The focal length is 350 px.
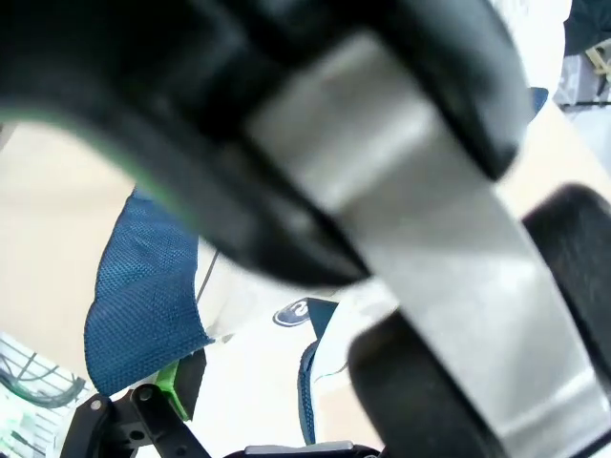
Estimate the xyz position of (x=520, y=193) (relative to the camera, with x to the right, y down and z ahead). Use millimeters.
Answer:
(293, -58, 408)

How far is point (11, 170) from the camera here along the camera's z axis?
0.247 metres

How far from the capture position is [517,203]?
0.410 metres

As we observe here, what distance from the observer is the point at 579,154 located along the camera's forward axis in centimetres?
42.3

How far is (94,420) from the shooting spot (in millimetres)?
72

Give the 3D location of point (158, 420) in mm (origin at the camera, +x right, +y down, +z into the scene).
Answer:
(-39, 49, 76)

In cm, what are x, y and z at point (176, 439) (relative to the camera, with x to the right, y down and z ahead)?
(-3.2, 5.1, 7.1)

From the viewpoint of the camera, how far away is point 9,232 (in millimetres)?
256

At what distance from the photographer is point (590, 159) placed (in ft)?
1.419

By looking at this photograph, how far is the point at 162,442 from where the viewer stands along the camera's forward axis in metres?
0.070

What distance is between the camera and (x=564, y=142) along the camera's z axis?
415 mm
